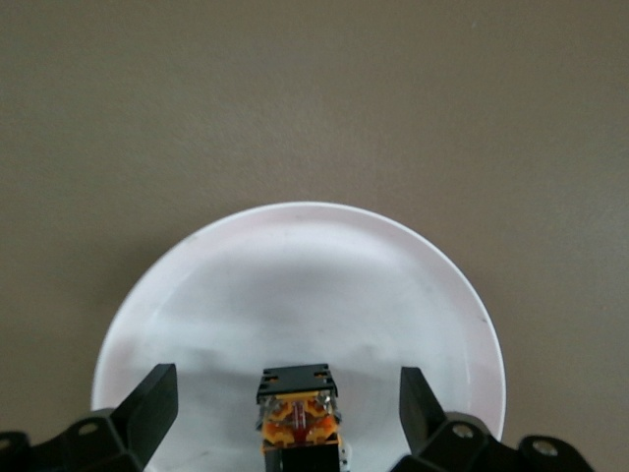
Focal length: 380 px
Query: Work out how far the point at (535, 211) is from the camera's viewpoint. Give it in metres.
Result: 0.194 metres.
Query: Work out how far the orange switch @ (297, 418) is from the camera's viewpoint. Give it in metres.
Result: 0.154 metres.
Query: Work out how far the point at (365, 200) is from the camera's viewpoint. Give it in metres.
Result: 0.187 metres.
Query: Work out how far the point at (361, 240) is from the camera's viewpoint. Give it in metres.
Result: 0.179 metres.
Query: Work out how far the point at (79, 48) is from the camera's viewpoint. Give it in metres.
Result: 0.172 metres.
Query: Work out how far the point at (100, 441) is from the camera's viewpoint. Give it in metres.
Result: 0.101 metres.
